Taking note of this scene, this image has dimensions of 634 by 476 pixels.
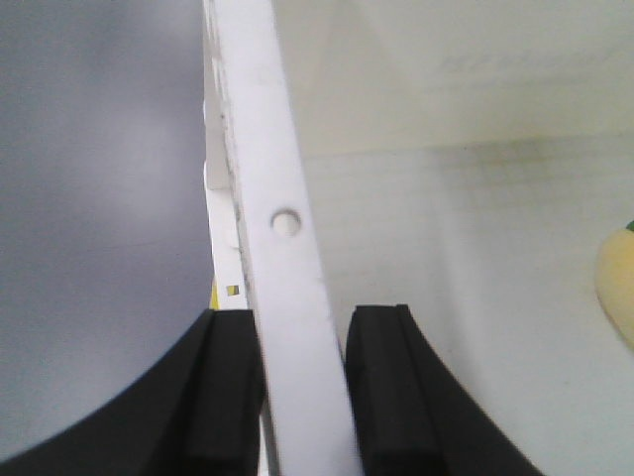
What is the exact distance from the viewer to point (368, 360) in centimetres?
8.8

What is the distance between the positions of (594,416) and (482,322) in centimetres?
8.5

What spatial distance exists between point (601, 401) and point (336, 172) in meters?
0.224

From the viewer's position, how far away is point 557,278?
1.118 feet

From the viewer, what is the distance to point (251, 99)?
110 millimetres

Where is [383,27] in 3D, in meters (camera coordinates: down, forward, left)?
(-0.094, 0.245, -0.039)

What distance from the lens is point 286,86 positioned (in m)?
0.113

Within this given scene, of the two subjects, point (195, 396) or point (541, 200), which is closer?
point (195, 396)

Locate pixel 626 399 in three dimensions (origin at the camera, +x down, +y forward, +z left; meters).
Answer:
(0.116, 0.310, -0.203)

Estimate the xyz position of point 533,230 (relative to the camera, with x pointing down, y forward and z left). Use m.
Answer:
(0.010, 0.354, -0.164)

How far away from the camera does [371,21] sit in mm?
240

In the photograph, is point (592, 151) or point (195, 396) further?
point (592, 151)

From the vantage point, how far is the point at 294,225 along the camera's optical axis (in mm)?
100

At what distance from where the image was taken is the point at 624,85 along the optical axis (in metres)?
0.334

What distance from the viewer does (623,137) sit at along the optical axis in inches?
15.55

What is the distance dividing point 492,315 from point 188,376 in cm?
28.2

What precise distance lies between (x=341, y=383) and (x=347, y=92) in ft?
0.749

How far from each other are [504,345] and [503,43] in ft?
0.607

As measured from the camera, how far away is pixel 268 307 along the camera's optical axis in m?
0.093

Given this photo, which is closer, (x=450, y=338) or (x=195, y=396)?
(x=195, y=396)

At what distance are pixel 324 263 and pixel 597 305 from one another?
190mm
